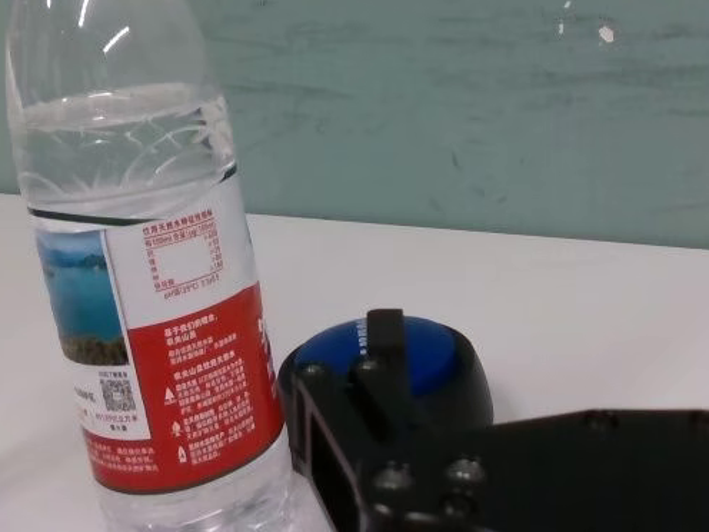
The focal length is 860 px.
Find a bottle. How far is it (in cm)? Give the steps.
Location: (116, 109)
Edge pixels: (29, 209), (234, 171)
Apparent size = √((234 - 29)² + (209 - 171)²) = 208 px
Actual size ≈ 5.9 cm
Depth = focal length × actual size / apparent size = 860 × 5.9 / 208 = 24.4 cm
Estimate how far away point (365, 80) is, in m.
0.592
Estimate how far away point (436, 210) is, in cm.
59.1
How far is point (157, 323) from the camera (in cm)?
24.9
